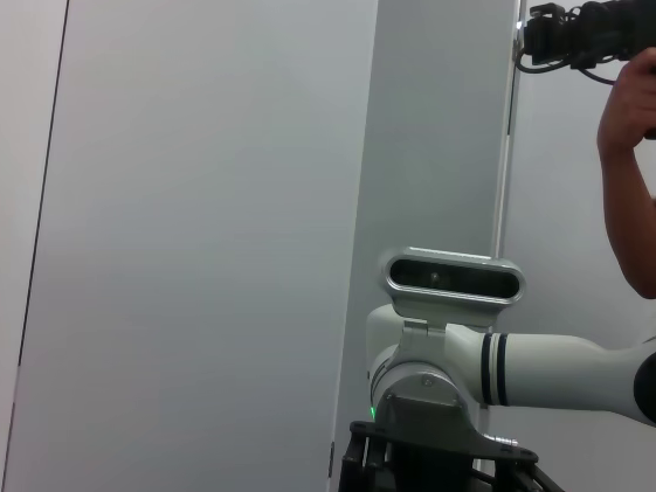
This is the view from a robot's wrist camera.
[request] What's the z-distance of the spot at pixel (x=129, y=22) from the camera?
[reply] Measured from the camera, the spot at pixel (x=129, y=22) is 36.8 inches away.
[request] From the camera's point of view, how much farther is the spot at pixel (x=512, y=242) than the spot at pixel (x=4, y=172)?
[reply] With the spot at pixel (x=4, y=172) set to zero depth, the spot at pixel (x=512, y=242) sits at 25.3 inches.
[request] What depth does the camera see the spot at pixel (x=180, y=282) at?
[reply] The spot at pixel (x=180, y=282) has a depth from the camera of 35.1 inches.
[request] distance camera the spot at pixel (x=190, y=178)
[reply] The spot at pixel (x=190, y=178) appears at a camera distance of 35.9 inches.
